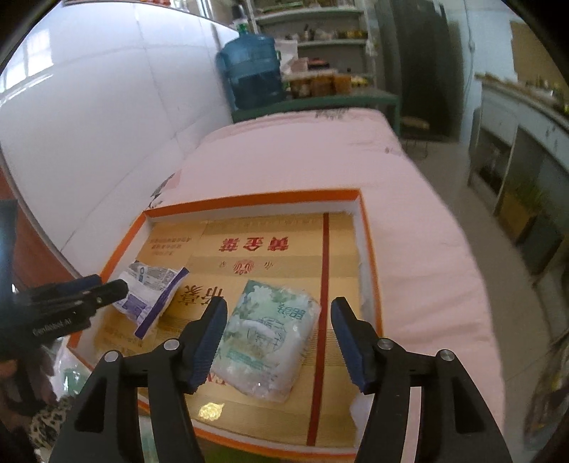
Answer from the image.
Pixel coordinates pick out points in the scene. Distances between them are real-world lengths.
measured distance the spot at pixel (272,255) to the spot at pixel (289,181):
14.5 cm
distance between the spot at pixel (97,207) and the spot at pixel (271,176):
32.8 cm
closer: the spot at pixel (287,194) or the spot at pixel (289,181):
The spot at pixel (287,194)
